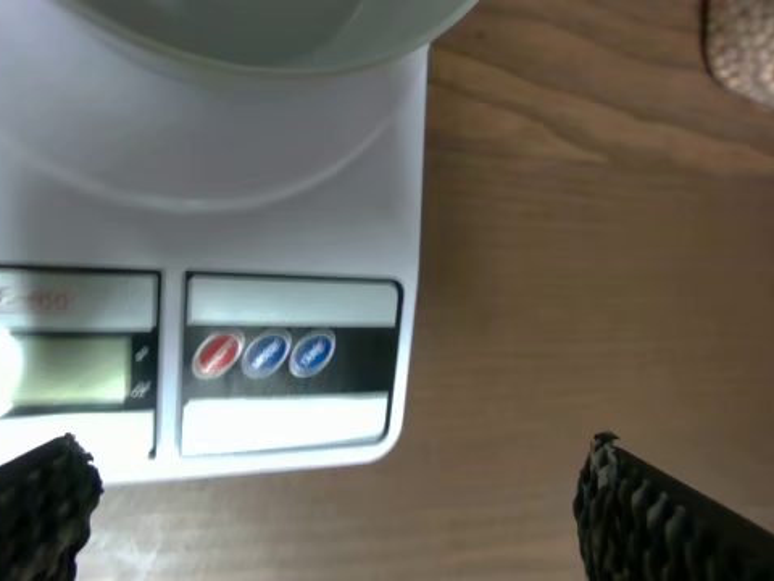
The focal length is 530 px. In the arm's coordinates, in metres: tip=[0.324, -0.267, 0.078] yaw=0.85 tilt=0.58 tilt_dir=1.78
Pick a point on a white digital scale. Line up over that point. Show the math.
White digital scale: pixel (123, 241)
Where the gripper would land: (255, 402)
Error right in the image ~ -0.037 m
Error up in the image ~ 0.046 m
Image right, in the arm's axes = (cos(yaw), sin(yaw)) = (cos(0.85), sin(0.85)) = (0.660, 0.751)
Image up, in the arm's axes = (-sin(yaw), cos(yaw)) = (-0.751, 0.660)
Move = error right * image right + error up * image up = -0.037 * (0.660, 0.751) + 0.046 * (-0.751, 0.660) = (-0.059, 0.003) m
Target = tip + move = (0.324, -0.267) + (-0.059, 0.003) = (0.265, -0.264) m
Distance to move = sqrt((-0.059)**2 + 0.003**2) = 0.059 m
Already lined up (within 0.02 m)? 0.059 >= 0.02, so no
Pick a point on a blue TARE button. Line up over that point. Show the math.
Blue TARE button: pixel (313, 349)
Where the gripper would land: (255, 402)
Error right in the image ~ 0.018 m
Error up in the image ~ 0.016 m
Image right, in the arm's axes = (cos(yaw), sin(yaw)) = (cos(0.85), sin(0.85)) = (0.660, 0.751)
Image up, in the arm's axes = (-sin(yaw), cos(yaw)) = (-0.751, 0.660)
Move = error right * image right + error up * image up = 0.018 * (0.660, 0.751) + 0.016 * (-0.751, 0.660) = (0.000, 0.024) m
Target = tip + move = (0.324, -0.267) + (0.000, 0.024) = (0.324, -0.243) m
Distance to move = sqrt(0.000**2 + 0.024**2) = 0.024 m
Already lined up (within 0.02 m)? 0.024 >= 0.02, so no
